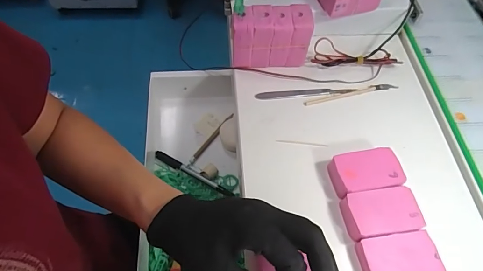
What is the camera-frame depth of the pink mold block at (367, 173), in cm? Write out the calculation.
Edge pixels: (330, 179), (399, 163)
Real size across the line of sight: about 7.9 cm
Apparent size = sqrt((399 - 330)^2 + (179 - 163)^2) = 71 px
Focal length: about 330 px
Distance = focal length * real size / apparent size = 330 * 7.9 / 71 = 36.7 cm
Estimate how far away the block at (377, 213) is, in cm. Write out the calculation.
Edge pixels: (343, 219), (418, 205)
Real size across the line of sight: about 7.9 cm
Apparent size = sqrt((418 - 343)^2 + (219 - 205)^2) = 76 px
Distance = focal length * real size / apparent size = 330 * 7.9 / 76 = 34.3 cm
